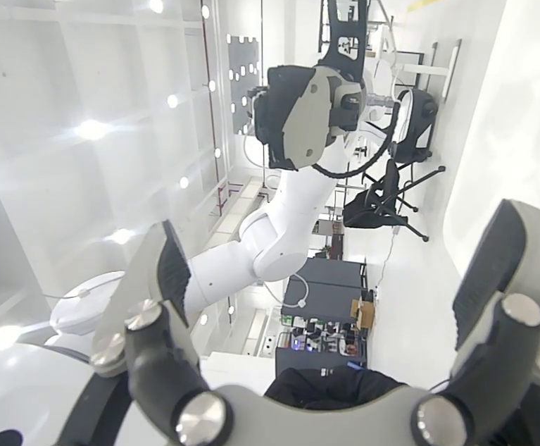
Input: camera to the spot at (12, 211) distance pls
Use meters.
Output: 3.935 m or so.
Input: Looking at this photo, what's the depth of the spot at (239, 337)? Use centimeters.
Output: About 611.3 cm from the camera.
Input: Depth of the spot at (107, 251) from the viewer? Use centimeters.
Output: It's 495.7 cm away.
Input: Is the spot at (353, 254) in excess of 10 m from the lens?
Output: no
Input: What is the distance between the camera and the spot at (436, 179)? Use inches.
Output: I'd estimate 95.8 in.
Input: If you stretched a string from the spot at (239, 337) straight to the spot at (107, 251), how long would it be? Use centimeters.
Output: Estimated: 269.4 cm.
